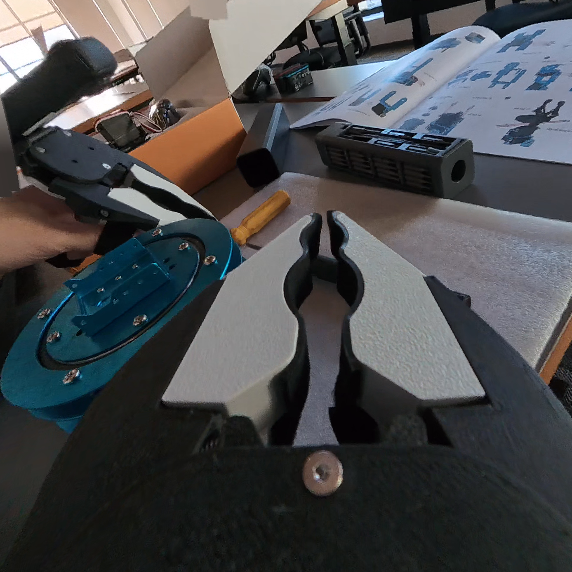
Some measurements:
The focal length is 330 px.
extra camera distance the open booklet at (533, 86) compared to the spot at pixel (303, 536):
0.240m
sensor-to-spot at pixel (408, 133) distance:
0.264m
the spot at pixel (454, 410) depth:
0.063m
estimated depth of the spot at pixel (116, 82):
2.411m
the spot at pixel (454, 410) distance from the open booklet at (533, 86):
0.396m
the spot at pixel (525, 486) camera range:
0.052m
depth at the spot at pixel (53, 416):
0.152m
